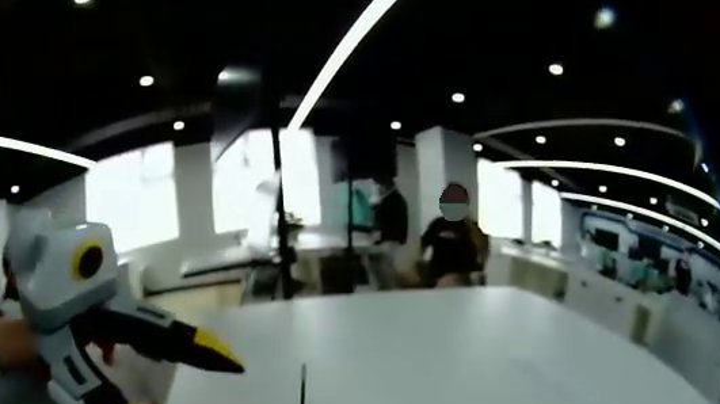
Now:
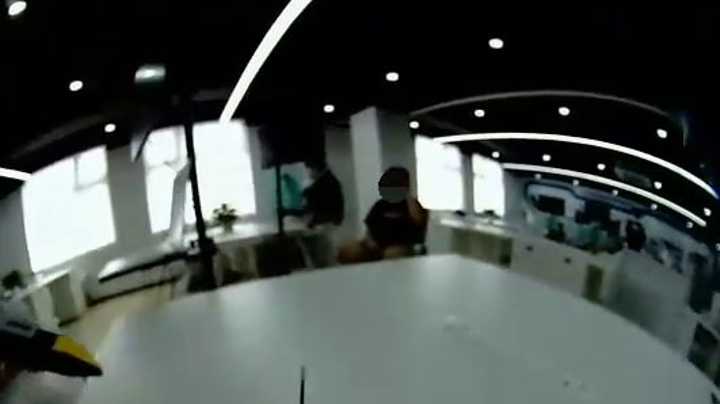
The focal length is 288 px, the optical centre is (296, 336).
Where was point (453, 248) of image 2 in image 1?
[512, 280]
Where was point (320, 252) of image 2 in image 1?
[384, 271]
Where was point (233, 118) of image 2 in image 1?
[303, 126]
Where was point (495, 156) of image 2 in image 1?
[554, 184]
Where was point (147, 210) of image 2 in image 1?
[211, 210]
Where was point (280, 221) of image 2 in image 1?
[349, 236]
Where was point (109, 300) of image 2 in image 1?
[164, 294]
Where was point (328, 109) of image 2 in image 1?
[395, 125]
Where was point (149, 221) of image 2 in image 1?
[213, 221]
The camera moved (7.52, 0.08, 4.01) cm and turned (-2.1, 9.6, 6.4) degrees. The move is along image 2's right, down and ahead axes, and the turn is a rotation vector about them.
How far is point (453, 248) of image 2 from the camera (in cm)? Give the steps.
In image 1: (512, 280)
Lens distortion: too large to triangulate
Depth by eye ≈ 259.7 cm
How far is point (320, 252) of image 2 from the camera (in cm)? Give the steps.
In image 1: (384, 271)
Lens distortion: small
With the camera's turn undone = (384, 271) rotated by (2.1, -9.6, -6.4) degrees = (326, 256)
Shift in x = 326 − 320 = 6 px, too small to triangulate
Depth by eye ≈ 230.5 cm
